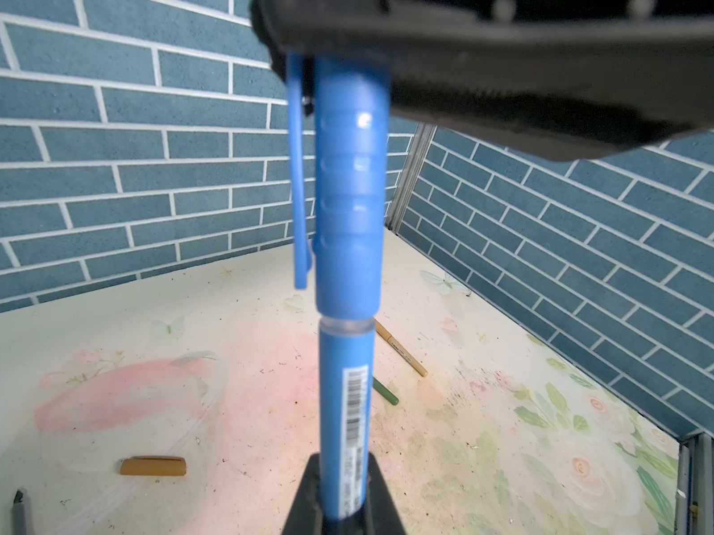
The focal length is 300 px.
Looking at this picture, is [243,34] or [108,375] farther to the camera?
[243,34]

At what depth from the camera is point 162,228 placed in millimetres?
455

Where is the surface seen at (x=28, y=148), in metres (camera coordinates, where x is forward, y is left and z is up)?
(0.313, 0.356, 0.121)

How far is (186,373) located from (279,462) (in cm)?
16.0

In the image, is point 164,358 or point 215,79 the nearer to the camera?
point 164,358

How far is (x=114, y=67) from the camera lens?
1.089ft

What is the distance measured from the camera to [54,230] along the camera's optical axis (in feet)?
1.182

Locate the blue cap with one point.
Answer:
(351, 186)

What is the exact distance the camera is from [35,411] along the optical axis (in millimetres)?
283

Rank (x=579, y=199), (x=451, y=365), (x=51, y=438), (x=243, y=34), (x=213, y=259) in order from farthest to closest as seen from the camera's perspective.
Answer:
(x=579, y=199)
(x=213, y=259)
(x=451, y=365)
(x=243, y=34)
(x=51, y=438)

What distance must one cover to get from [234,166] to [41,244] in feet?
0.872

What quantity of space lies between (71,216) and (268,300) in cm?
27.7

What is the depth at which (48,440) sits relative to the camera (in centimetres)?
26.8

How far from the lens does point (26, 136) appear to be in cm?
30.8

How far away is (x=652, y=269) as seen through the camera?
1.807ft

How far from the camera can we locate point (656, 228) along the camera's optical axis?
1.766 ft

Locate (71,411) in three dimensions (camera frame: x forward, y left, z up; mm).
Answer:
(293, 309, -145)

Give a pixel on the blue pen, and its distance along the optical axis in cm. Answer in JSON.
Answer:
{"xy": [345, 393], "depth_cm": 6.1}

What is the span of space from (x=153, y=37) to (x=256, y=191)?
0.760ft
